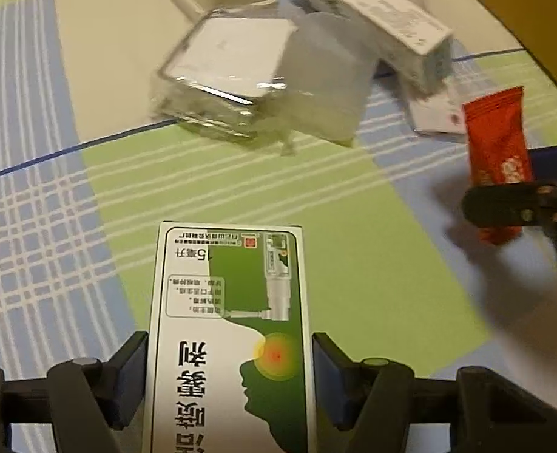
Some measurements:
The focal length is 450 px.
Question: Locate a packet with one point.
Answer: column 497, row 167

Question: the depth at the spot at column 229, row 318? No need to be exact.
Answer: 0.15m, roughly.

Question: Give me the range from the camera to the checked worktop near column 12, row 234. No need to be exact.
Answer: The checked worktop near column 12, row 234 sits about 0.19m away.

Question: Where in the image can you see a green-and-white spray box?
Answer: column 230, row 343

